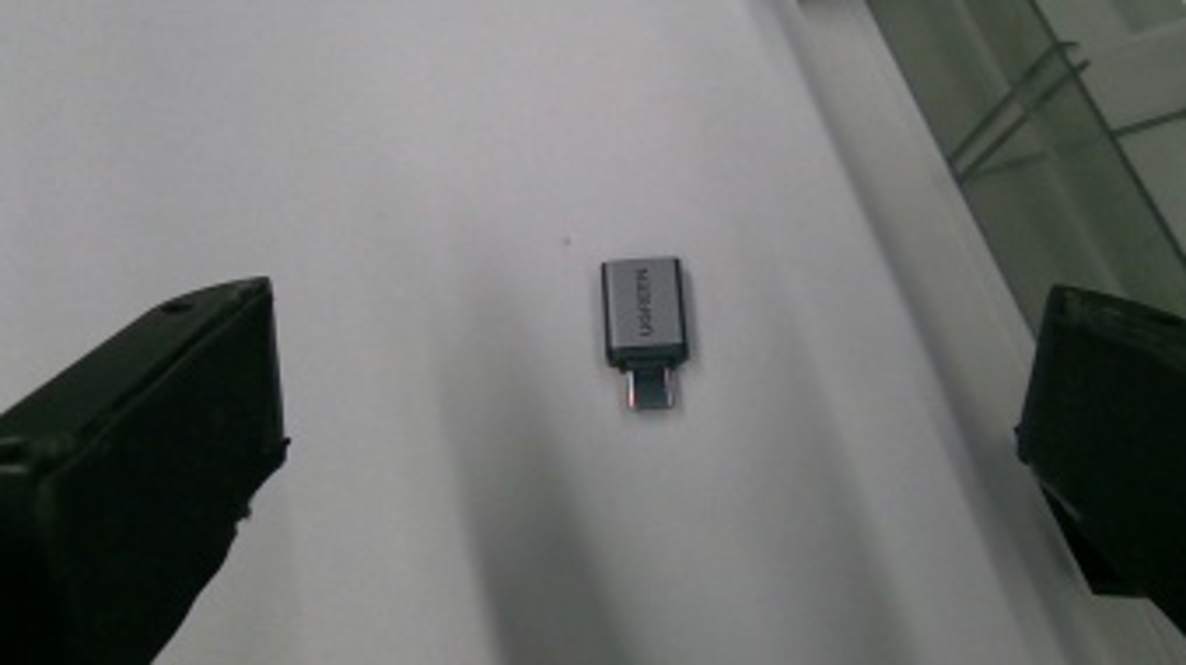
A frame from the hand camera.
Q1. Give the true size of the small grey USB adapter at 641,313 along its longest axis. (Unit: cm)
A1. Approximately 2.6 cm.

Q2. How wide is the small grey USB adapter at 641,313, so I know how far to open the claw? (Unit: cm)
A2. Approximately 1.3 cm.

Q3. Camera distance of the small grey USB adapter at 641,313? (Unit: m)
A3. Approximately 0.134 m.

